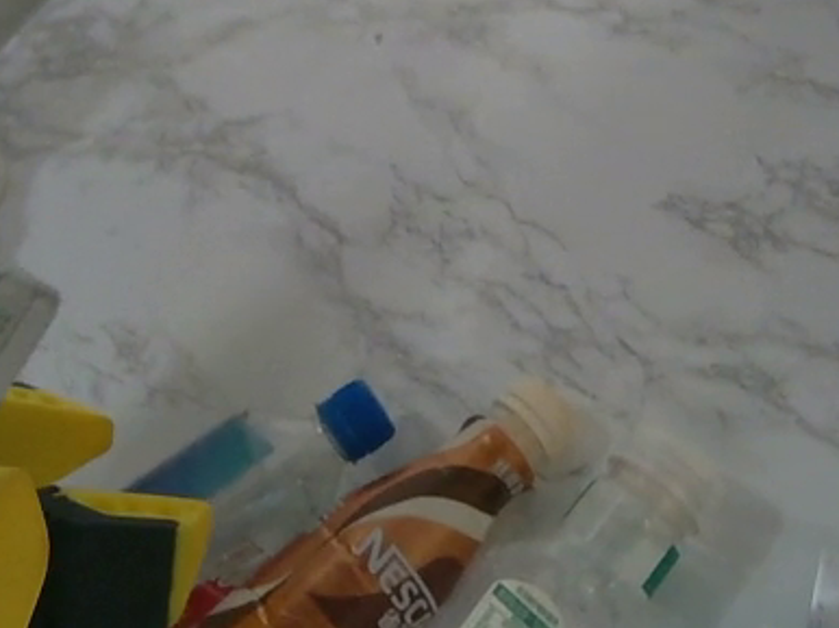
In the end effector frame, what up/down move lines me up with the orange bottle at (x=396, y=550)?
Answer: 172 mm down
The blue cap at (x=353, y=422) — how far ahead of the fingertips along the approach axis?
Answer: 213 mm
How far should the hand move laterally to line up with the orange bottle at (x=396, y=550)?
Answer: 24 mm to the left
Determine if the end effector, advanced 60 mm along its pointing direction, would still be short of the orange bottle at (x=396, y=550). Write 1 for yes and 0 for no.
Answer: 1
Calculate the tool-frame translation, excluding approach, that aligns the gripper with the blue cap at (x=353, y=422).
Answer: 47 mm to the left; 165 mm down
